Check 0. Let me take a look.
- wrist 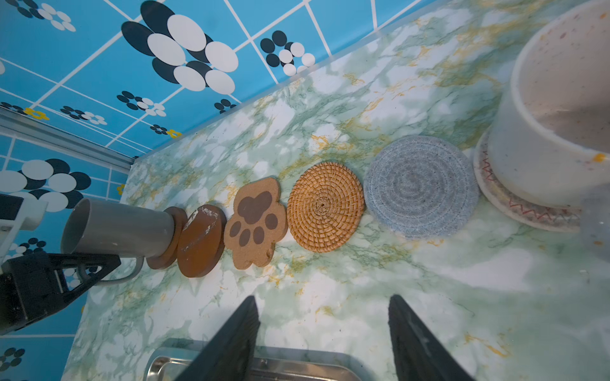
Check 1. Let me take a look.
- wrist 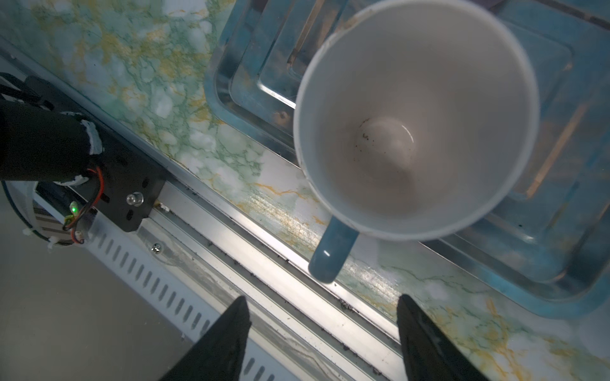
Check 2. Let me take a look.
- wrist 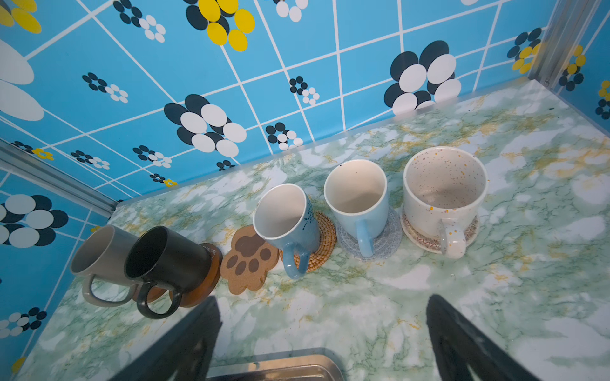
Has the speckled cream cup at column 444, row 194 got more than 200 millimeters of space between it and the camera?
Yes
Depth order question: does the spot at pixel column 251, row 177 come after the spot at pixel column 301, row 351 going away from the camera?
Yes
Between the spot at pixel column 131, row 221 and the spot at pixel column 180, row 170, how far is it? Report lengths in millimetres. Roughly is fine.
179
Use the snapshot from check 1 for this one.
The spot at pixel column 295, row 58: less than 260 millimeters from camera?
Yes
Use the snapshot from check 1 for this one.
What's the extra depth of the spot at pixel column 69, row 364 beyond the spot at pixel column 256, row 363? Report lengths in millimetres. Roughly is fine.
34
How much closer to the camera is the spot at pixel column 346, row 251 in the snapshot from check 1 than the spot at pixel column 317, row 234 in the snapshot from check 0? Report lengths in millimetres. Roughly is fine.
155
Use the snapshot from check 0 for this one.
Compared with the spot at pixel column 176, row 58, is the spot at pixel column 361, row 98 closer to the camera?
Yes
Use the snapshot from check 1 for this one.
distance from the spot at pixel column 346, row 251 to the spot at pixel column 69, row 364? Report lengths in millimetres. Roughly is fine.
352
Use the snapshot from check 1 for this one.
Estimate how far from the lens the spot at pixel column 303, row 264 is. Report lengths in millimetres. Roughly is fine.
193
